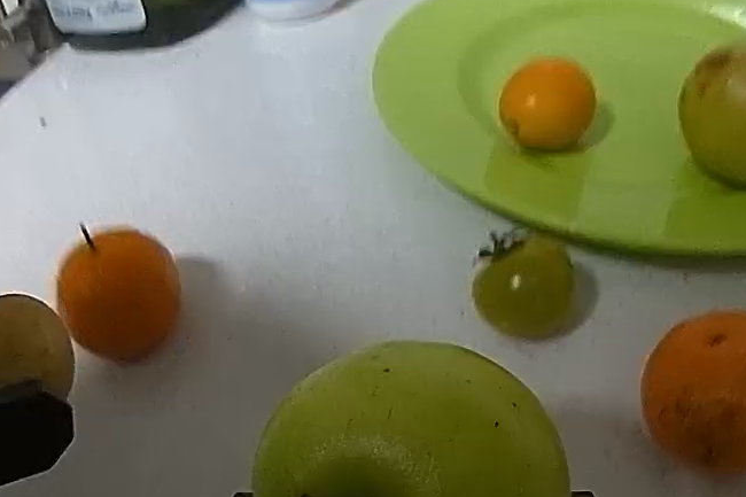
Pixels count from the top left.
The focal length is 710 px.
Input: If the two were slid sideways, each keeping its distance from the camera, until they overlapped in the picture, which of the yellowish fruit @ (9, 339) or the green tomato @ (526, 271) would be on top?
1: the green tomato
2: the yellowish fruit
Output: 2: the yellowish fruit
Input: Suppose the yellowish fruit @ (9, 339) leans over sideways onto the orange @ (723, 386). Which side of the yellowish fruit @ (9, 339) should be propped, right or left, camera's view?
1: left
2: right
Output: 2: right
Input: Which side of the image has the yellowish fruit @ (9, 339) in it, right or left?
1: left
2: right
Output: 1: left
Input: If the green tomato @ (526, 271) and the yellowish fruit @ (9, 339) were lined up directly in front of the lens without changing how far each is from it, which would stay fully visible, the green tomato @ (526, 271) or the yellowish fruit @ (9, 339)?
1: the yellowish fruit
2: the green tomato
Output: 1: the yellowish fruit
